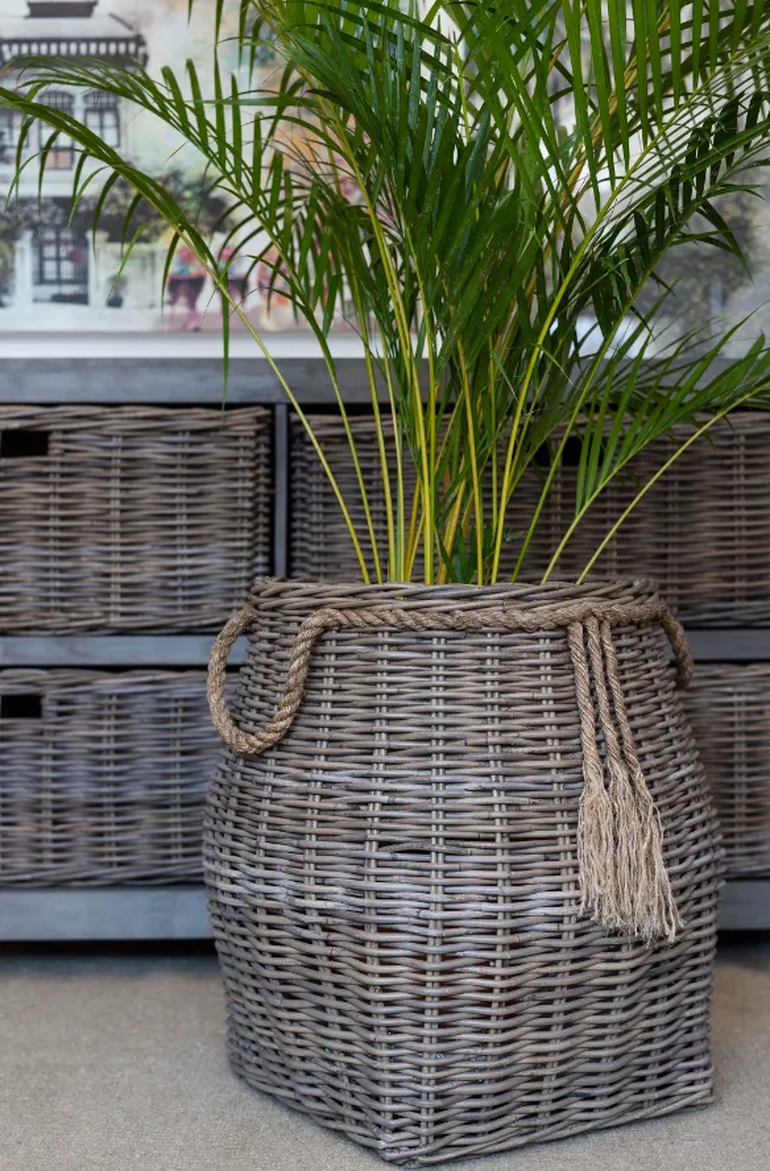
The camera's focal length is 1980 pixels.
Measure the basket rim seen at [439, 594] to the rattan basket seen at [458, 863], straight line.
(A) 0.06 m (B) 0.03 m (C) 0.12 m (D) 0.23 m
D

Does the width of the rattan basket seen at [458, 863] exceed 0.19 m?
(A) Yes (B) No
A

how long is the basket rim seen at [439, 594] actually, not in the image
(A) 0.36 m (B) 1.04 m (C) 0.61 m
A

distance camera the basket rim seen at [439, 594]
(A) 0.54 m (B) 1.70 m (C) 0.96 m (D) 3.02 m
B

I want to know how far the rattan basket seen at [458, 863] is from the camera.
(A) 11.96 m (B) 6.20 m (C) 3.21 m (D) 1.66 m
D

